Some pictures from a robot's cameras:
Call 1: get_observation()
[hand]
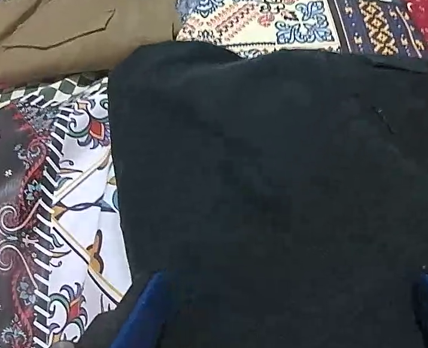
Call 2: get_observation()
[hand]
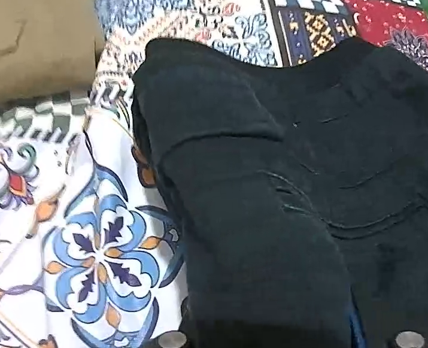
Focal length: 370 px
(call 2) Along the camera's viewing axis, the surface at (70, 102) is 26.3 centimeters out.
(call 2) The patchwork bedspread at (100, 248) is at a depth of 18.8 centimeters.
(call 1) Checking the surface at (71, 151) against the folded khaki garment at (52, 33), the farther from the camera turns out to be the folded khaki garment at (52, 33).
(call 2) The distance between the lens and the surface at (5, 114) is 24.3 centimeters.
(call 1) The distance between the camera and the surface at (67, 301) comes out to 19.9 centimeters.
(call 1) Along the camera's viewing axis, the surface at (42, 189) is 24.1 centimeters out.
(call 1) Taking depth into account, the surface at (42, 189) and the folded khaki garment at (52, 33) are 16.7 centimeters apart.
